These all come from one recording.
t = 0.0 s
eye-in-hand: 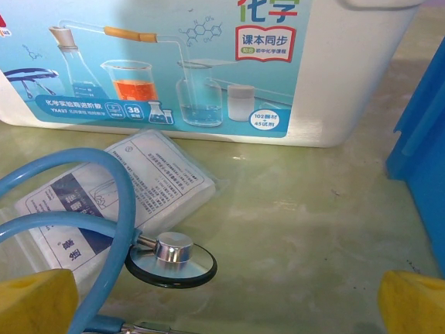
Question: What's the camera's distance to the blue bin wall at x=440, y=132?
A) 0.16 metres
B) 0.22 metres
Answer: A

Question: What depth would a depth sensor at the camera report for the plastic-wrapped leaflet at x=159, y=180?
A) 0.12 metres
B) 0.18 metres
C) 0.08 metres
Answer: B

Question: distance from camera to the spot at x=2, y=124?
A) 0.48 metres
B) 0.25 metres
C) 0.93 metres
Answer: B

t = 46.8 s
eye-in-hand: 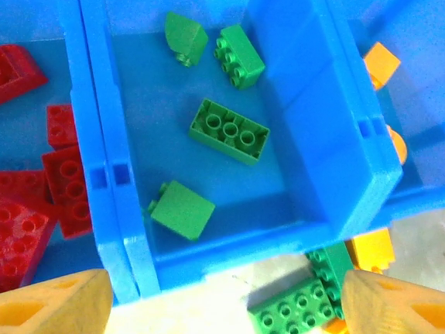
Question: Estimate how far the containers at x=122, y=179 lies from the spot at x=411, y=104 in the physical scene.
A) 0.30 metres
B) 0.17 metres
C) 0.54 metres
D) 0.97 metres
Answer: A

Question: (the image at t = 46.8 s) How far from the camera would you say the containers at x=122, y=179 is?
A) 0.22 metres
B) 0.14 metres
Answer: B

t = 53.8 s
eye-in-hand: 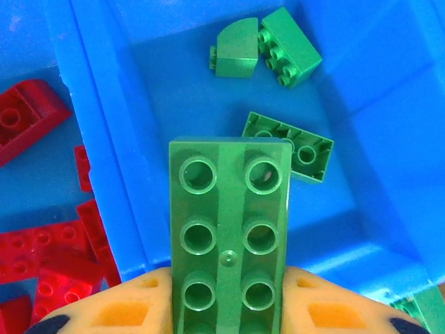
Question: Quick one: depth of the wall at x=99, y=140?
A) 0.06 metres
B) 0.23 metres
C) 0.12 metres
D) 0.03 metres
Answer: C

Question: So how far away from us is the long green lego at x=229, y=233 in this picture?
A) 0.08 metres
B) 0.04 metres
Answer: A

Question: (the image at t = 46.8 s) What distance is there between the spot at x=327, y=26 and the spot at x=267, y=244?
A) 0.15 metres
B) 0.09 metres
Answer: A

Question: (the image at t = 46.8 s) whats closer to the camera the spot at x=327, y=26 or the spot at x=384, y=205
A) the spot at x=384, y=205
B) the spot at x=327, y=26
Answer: B

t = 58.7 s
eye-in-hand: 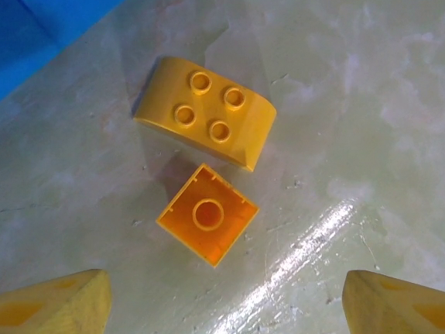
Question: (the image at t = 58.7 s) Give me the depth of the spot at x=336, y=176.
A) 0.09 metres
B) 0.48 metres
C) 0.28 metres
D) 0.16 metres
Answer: D

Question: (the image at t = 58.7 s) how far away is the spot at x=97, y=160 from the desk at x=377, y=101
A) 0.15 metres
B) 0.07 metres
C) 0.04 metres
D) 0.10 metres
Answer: A

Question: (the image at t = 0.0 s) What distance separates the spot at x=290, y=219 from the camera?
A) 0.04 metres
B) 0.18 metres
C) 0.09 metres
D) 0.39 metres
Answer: B

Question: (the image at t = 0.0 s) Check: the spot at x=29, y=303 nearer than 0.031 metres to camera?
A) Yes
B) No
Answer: B

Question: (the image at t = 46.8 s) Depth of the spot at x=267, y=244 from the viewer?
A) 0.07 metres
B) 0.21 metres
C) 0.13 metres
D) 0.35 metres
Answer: B

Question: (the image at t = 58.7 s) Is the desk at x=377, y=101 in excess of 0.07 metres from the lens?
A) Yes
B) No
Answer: A

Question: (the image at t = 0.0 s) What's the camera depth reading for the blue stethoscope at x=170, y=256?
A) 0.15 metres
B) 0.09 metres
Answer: A

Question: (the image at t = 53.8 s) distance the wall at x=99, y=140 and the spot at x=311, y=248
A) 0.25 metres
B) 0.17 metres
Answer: B

